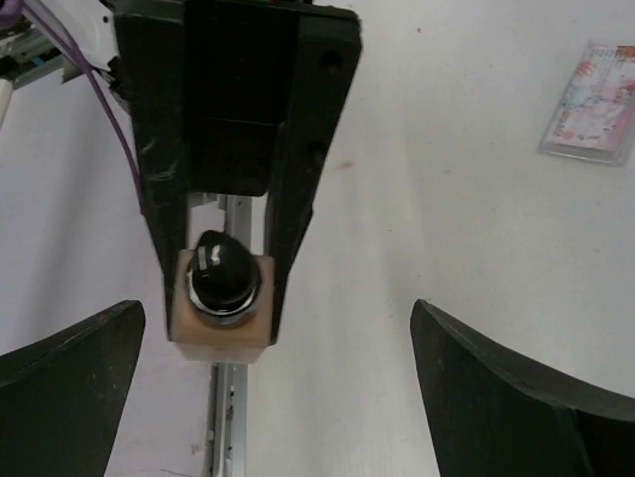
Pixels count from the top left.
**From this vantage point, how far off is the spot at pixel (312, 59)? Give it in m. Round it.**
About 0.16 m

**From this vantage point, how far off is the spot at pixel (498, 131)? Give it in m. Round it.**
About 0.44 m

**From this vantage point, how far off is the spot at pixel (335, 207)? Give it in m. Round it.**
About 0.47 m

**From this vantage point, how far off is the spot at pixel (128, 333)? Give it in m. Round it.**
About 0.14 m

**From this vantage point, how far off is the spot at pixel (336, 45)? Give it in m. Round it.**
About 0.16 m

